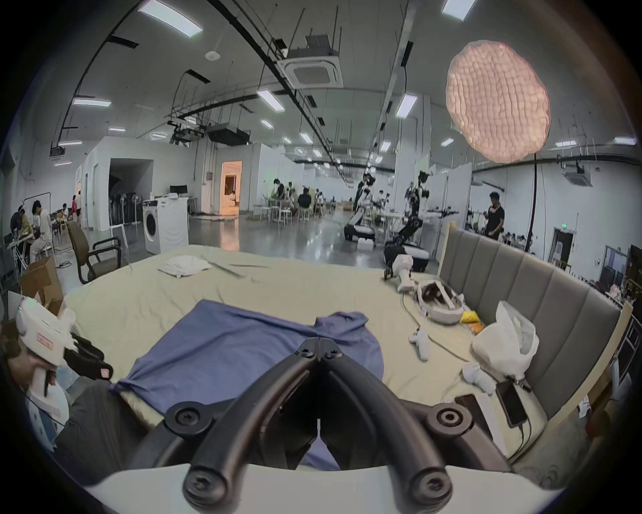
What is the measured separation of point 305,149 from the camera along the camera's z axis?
7050 mm

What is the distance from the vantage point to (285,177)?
720.7 centimetres

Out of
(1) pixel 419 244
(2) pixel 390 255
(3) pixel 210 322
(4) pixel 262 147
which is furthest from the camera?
(4) pixel 262 147

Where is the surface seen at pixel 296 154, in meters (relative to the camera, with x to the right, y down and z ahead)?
(-1.044, -4.279, 7.143)

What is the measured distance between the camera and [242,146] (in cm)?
643.2

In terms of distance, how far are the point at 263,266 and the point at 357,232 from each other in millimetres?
3277

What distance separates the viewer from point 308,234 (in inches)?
183.76

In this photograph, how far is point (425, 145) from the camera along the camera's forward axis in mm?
4969

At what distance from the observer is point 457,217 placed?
2433 mm

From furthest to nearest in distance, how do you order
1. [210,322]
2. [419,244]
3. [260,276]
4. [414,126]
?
[414,126] > [419,244] > [260,276] > [210,322]

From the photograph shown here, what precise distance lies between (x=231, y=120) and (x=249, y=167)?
7.358 feet

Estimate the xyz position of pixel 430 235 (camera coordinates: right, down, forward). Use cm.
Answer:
(234.0, -47.1, 360.7)

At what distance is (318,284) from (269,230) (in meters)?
4.174

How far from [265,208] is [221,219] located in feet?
5.232

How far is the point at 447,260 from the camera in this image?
1.037 meters

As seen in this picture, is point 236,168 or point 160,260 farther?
point 236,168

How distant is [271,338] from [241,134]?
788.3 cm

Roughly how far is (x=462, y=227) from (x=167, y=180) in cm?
878.6

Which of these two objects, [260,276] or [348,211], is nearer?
[260,276]

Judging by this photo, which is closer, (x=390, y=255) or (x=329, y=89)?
(x=390, y=255)

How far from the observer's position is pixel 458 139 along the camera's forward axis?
17.875ft

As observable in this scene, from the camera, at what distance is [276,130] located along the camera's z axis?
21.508ft

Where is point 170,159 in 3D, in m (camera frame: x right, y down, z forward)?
(-5.781, -3.749, 5.096)
